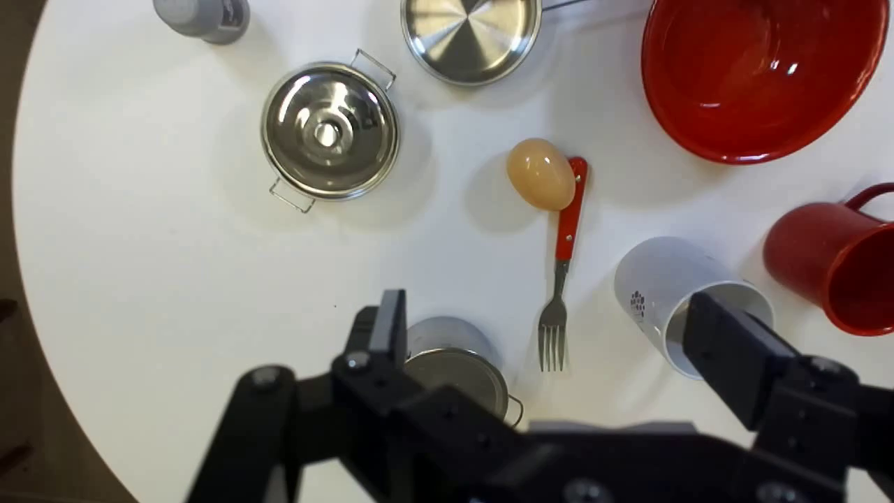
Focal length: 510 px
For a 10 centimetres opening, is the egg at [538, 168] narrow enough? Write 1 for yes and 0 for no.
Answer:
1
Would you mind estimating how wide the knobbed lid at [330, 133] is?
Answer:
9.8 centimetres
